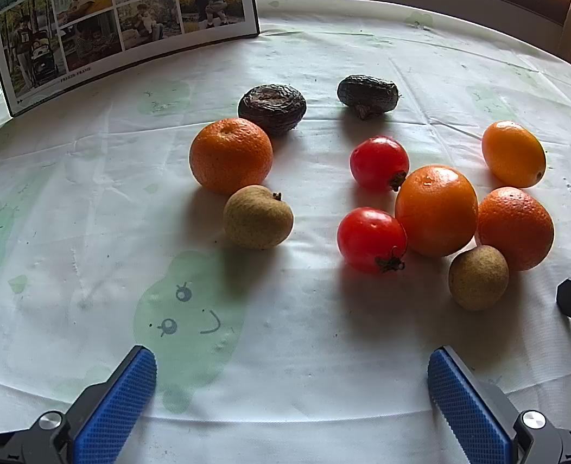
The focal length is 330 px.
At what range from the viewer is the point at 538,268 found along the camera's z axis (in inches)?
5.16

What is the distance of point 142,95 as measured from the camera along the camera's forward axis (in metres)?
0.242

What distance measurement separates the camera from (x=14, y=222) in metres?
0.158

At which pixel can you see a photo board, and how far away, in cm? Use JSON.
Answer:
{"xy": [125, 10], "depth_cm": 25.9}

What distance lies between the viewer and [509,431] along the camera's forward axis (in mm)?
57

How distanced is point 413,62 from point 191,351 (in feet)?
1.022

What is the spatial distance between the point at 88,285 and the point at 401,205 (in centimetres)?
13.9

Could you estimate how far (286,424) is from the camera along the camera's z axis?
96mm

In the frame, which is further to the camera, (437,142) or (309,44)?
(309,44)

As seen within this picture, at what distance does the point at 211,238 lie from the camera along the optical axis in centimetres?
14.5

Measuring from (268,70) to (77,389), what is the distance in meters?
0.257

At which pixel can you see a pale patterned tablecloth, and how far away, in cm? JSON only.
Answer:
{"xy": [293, 444], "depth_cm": 9.1}

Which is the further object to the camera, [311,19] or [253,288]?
[311,19]

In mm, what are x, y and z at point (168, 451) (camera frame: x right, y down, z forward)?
(-40, 72, 89)

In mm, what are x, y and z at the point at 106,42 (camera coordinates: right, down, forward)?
(-184, -201, 269)

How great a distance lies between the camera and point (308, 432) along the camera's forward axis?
94mm

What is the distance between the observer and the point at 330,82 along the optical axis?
242 mm

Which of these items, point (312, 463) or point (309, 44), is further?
point (309, 44)

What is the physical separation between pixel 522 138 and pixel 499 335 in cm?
11.4
